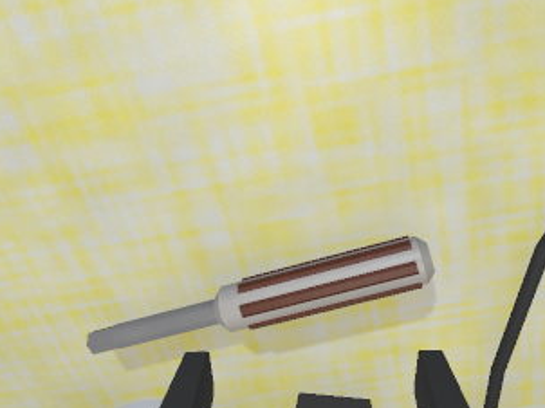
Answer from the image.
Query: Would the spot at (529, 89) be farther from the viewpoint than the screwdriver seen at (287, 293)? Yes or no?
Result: no
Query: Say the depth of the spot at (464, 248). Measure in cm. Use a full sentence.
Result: From the viewpoint of this photo, the spot at (464, 248) is 17.2 centimetres away.
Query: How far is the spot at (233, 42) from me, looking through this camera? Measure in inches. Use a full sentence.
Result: The spot at (233, 42) is at a depth of 5.7 inches.
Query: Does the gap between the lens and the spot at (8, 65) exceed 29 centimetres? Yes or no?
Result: no
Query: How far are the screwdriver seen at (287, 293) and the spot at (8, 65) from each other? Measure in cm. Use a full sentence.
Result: The 3D distance between the screwdriver seen at (287, 293) and the spot at (8, 65) comes to 10.5 centimetres.
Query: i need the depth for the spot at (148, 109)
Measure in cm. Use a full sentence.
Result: From the lens, the spot at (148, 109) is about 15.5 centimetres away.
